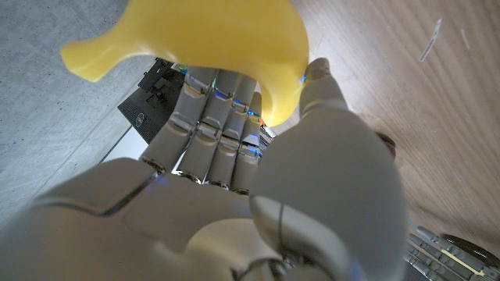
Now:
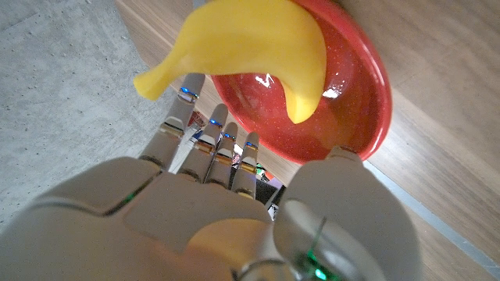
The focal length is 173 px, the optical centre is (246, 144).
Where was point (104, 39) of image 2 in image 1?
out of view
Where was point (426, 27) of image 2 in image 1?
out of view
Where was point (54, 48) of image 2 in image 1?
out of view
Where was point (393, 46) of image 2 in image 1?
out of view
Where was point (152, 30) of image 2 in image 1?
out of view
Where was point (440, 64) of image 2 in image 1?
out of view
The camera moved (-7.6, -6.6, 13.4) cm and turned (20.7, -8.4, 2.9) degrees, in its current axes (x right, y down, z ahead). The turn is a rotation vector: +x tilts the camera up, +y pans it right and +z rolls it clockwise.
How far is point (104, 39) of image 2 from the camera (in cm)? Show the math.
Match in image 1: out of view, so can't triangulate
Depth by eye ≈ 36.8 cm
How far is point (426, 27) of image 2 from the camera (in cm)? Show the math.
Match in image 1: out of view, so can't triangulate
Depth by eye ≈ 10.1 cm
